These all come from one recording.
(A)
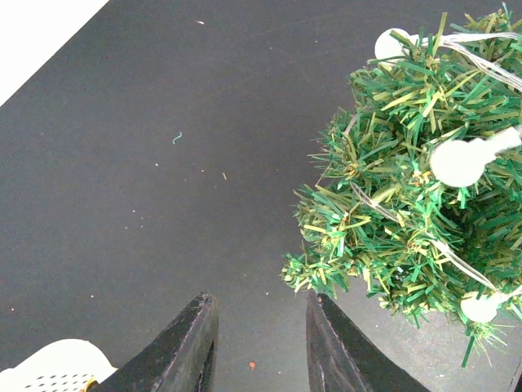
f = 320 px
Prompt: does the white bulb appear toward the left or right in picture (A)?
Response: right

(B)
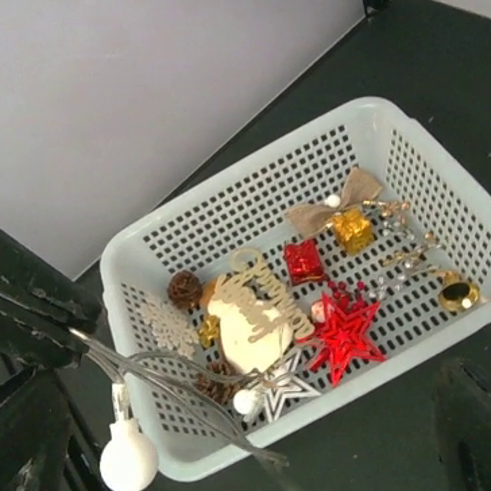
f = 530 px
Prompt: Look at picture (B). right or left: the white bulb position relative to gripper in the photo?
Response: left

